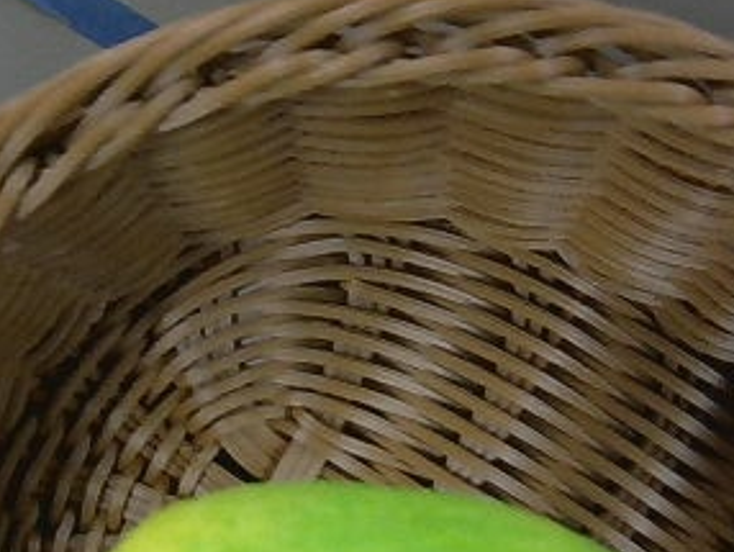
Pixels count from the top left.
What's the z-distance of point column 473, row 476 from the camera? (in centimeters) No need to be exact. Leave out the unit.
25
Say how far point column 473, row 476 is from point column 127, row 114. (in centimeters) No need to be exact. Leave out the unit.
11
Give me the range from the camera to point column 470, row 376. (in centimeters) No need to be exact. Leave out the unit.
24
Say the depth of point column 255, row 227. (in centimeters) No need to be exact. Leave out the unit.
23
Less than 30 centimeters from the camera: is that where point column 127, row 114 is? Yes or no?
Yes.
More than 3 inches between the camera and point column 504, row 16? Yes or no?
Yes.
